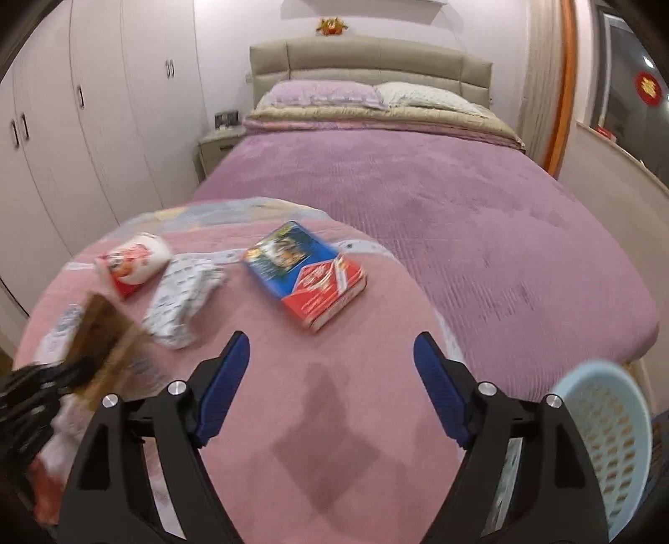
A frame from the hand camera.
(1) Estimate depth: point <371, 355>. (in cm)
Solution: 16.7 cm, roughly.
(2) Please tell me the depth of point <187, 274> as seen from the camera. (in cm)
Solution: 20.9 cm, roughly.
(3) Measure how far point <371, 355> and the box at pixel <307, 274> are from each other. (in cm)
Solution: Looks like 7.5 cm.
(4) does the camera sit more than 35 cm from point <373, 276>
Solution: no
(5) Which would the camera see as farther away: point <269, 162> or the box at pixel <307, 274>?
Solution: Point <269, 162>, I'd say.
